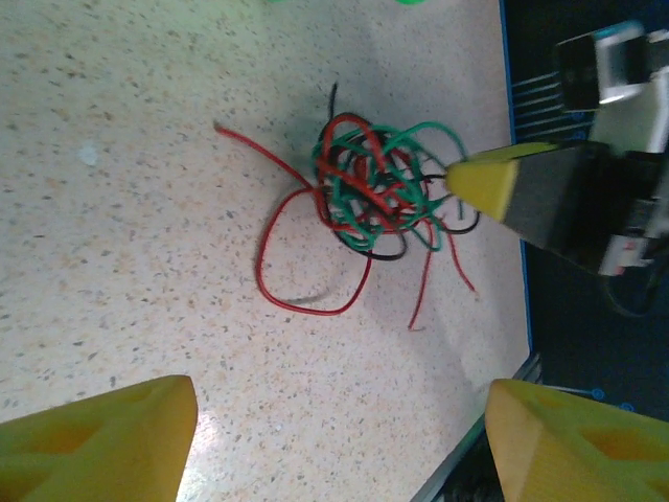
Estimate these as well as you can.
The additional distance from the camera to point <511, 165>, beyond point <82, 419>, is 14.6 cm.
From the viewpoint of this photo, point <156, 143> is 18.9 cm away.
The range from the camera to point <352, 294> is 30.3 cm.
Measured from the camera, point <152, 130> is 18.8 cm away.
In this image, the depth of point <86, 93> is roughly 16.7 cm.
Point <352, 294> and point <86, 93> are 20.4 cm apart.
